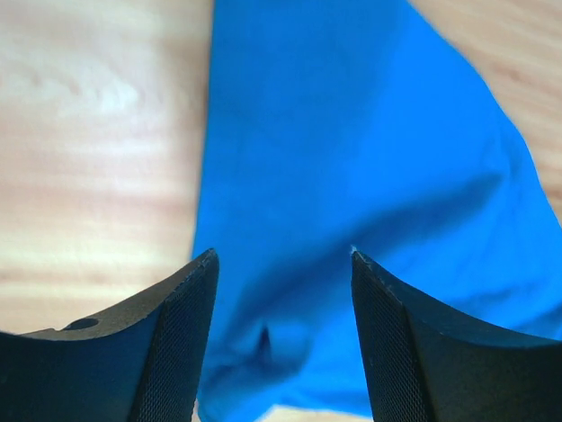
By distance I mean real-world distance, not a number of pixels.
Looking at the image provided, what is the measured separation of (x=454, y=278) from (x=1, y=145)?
349 millimetres

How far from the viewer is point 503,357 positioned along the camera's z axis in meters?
0.045

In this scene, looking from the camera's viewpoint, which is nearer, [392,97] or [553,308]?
[392,97]

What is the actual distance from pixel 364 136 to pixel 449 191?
8.9cm

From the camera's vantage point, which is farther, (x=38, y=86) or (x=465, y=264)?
(x=465, y=264)

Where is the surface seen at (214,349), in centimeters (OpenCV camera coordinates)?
(-5.1, 10.7, 27.1)

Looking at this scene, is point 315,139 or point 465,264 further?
point 465,264

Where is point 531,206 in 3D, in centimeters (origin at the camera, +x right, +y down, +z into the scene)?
(21.5, -0.4, 29.4)

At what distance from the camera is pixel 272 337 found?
0.260m

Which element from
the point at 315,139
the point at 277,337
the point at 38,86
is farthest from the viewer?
the point at 277,337

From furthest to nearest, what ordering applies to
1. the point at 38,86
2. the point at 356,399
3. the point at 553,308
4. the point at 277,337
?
the point at 553,308, the point at 356,399, the point at 277,337, the point at 38,86

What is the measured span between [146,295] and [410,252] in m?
0.234

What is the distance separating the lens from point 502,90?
0.784 ft

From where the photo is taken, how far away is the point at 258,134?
0.216 meters

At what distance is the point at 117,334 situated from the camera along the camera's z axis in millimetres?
65

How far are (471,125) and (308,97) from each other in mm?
121

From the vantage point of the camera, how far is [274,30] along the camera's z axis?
190mm

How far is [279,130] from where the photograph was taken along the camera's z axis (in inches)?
8.54

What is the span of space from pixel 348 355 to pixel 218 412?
0.373ft

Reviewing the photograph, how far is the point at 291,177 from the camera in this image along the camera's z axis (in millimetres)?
234

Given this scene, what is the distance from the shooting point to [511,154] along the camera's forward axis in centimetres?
26.2

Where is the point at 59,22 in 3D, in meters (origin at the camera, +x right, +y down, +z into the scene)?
(-0.107, -0.091, 0.169)

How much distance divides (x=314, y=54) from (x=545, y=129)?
19.5 centimetres
